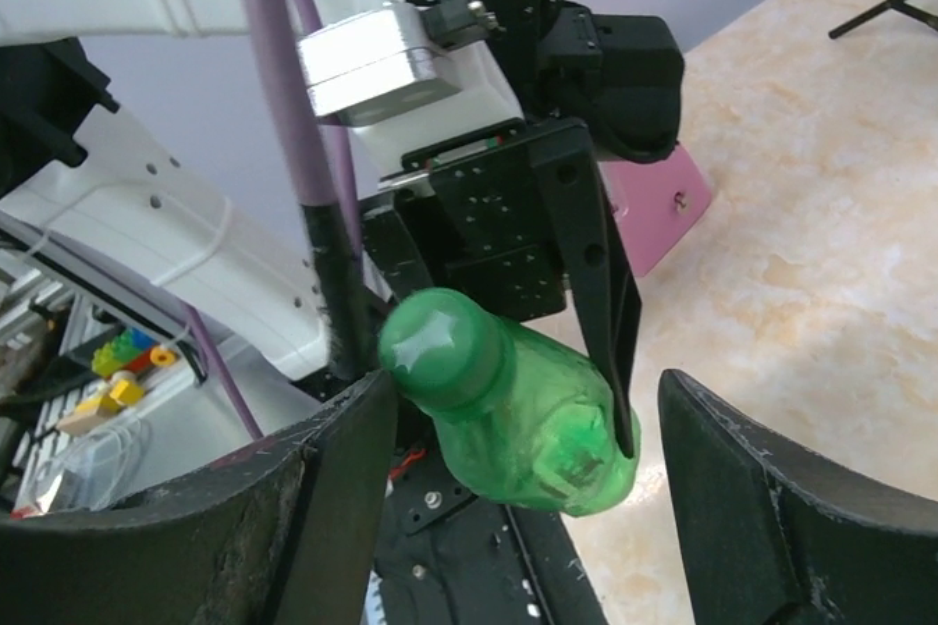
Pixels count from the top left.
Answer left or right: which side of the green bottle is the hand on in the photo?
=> left
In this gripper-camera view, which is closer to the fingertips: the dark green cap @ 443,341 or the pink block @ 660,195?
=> the dark green cap
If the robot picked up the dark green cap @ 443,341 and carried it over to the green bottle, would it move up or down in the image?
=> down
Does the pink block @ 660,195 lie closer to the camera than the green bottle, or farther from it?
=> farther
